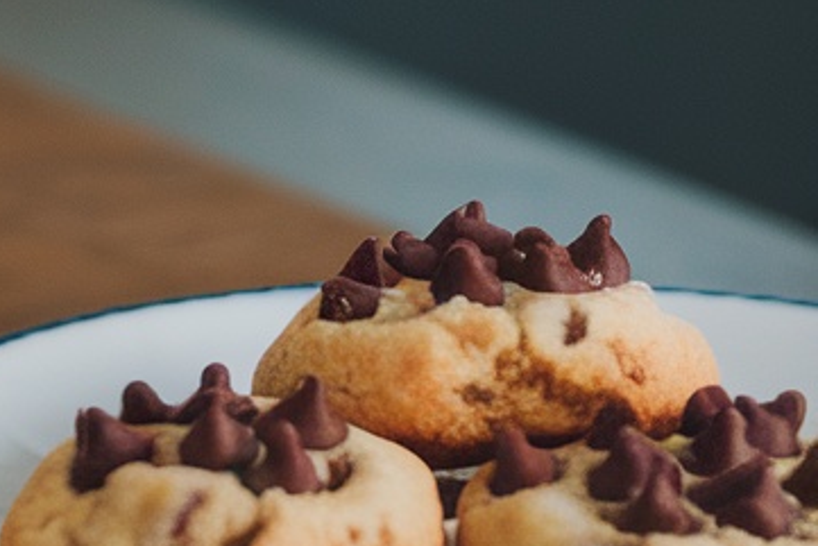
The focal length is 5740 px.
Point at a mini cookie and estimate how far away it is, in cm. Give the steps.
Pixel: (492, 340)
Edge pixels: (277, 340), (705, 340)
Span in the image = 705 - 277 = 428 px
Real span ≈ 6.8 cm
Depth = focal length · real span / span in the image = 5740 · 6.8 / 428 = 91.2 cm
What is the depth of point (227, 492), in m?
0.878
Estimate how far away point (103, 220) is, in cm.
109.3
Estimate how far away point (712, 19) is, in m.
1.848
